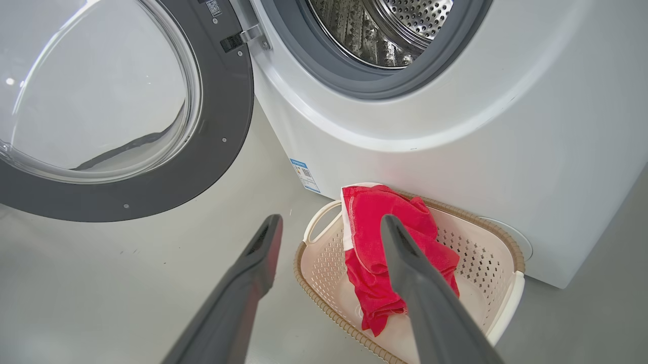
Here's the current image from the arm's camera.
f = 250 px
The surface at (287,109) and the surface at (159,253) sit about 66 centimetres from each other.
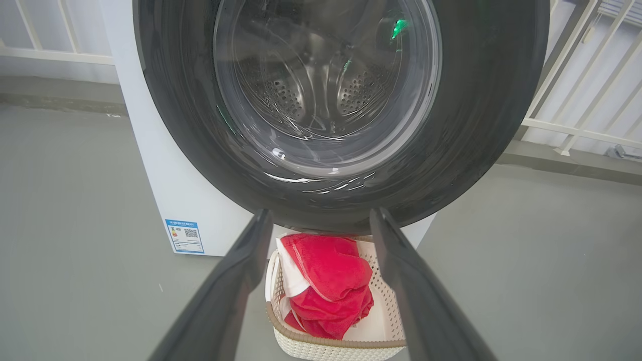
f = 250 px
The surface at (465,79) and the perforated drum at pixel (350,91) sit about 17 centimetres from each other.
